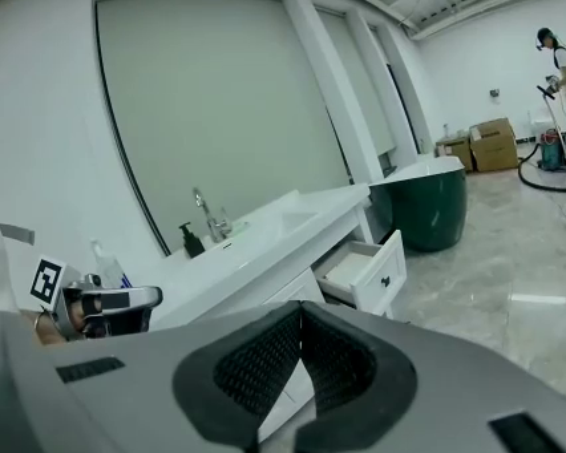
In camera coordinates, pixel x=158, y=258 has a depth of 0.81 meters.
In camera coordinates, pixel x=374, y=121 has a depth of 1.87 meters.
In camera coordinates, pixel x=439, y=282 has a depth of 1.01 meters.
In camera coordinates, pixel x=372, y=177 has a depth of 1.58 meters.
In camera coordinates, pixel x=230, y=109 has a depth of 1.12 meters.
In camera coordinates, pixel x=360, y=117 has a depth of 1.50 meters.
